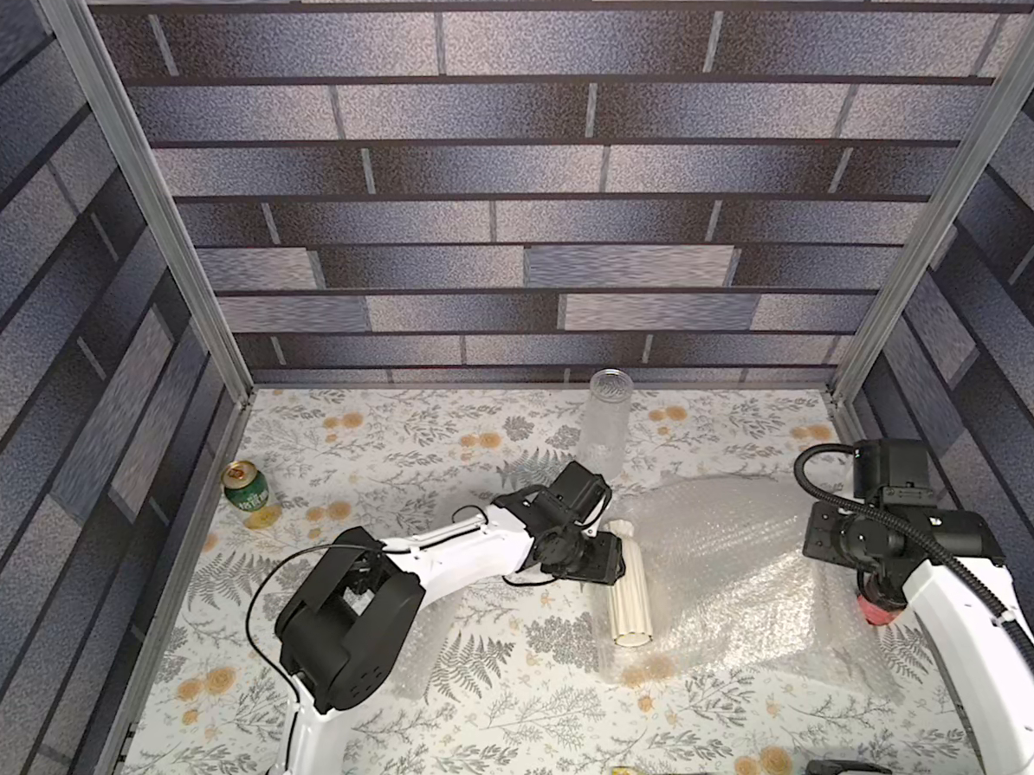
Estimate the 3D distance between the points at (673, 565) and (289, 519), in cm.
62.6
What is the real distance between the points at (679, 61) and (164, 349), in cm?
87.7
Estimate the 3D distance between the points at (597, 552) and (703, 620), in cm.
18.9
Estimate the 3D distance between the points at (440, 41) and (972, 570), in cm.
83.7
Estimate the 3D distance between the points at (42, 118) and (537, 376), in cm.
84.0
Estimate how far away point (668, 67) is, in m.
0.84
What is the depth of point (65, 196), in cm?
78.2
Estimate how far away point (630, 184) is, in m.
0.97
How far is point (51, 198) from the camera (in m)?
0.76
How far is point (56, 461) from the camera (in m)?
0.77
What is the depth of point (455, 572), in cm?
58.9
